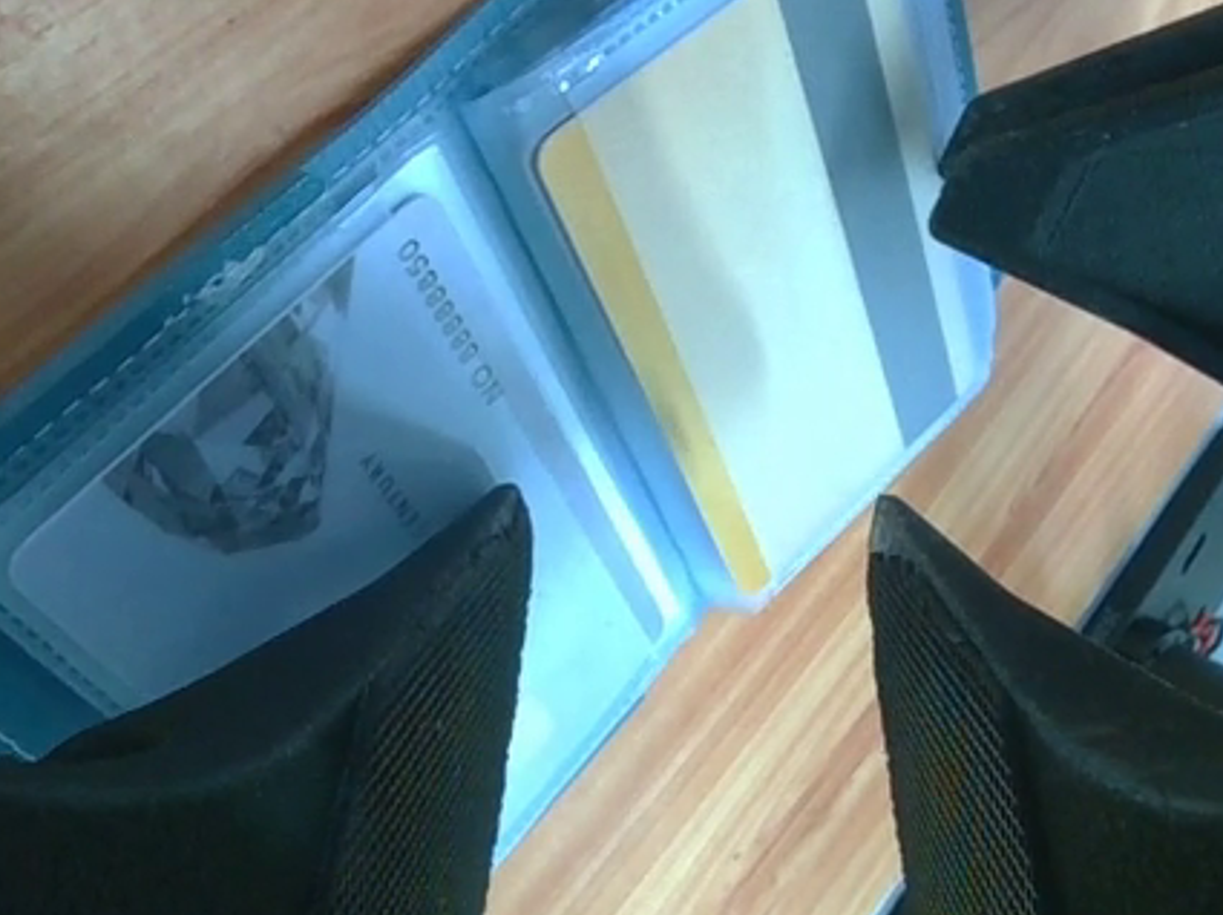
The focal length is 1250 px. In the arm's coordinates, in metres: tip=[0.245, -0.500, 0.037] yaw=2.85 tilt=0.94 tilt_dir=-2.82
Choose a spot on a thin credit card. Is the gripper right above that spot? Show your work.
Thin credit card: at (740, 176)
Spot straight below the gripper: (588, 458)
Offset right in the picture ≈ 0.018 m
Offset up in the picture ≈ 0.035 m
Picture right, in the arm's axes = (cos(yaw), sin(yaw)) = (cos(2.85), sin(2.85)) = (-0.958, 0.287)
Picture up, in the arm's axes = (-sin(yaw), cos(yaw)) = (-0.287, -0.958)
Move = offset right · picture right + offset up · picture up = 0.018 · (-0.958, 0.287) + 0.035 · (-0.287, -0.958) = (-0.027, -0.028) m
Target = tip + move = (0.245, -0.500) + (-0.027, -0.028) = (0.218, -0.528) m
Length of the move = √((-0.027)² + (-0.028)²) = 0.039 m
Lined up (within 0.02 m)? 0.039 ≥ 0.02, so no
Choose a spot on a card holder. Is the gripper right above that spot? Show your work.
Card holder: at (384, 352)
Spot straight below the gripper: (588, 458)
Offset right in the picture ≈ -0.029 m
Offset up in the picture ≈ 0.023 m
Picture right, in the arm's axes = (cos(yaw), sin(yaw)) = (cos(2.85), sin(2.85)) = (-0.958, 0.287)
Picture up, in the arm's axes = (-sin(yaw), cos(yaw)) = (-0.287, -0.958)
Move = offset right · picture right + offset up · picture up = -0.029 · (-0.958, 0.287) + 0.023 · (-0.287, -0.958) = (0.021, -0.030) m
Target = tip + move = (0.245, -0.500) + (0.021, -0.030) = (0.266, -0.530) m
Length of the move = √(0.021² + (-0.030)²) = 0.037 m
Lined up (within 0.02 m)? 0.037 ≥ 0.02, so no
